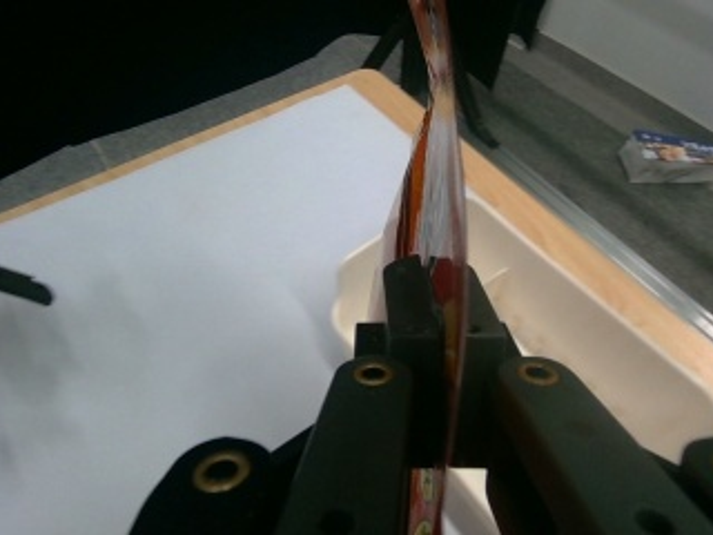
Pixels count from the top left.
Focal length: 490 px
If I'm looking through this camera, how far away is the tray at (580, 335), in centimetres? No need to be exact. 33
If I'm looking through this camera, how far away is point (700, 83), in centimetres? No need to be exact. 137
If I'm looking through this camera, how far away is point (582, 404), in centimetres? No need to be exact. 6
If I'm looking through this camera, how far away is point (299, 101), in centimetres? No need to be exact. 61
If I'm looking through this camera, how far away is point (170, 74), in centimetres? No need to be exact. 122
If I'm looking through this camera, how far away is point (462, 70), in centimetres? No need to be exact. 144
